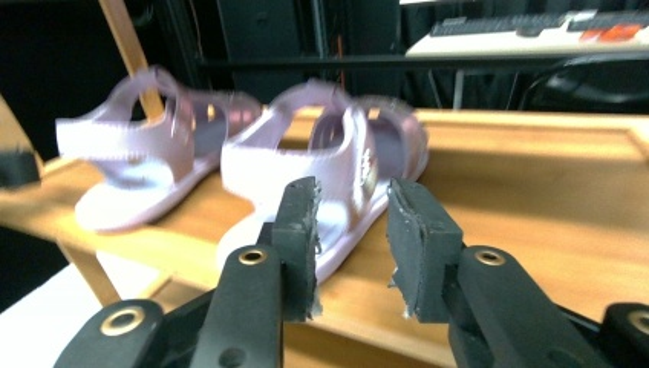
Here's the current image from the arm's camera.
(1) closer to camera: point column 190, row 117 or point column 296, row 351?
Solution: Point column 190, row 117
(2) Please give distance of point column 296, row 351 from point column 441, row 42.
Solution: 117.0 cm
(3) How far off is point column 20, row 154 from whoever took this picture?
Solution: 20.1 cm
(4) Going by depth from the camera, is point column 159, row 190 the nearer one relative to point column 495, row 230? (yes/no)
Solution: No
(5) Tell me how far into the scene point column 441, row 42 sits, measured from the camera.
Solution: 117.2 cm
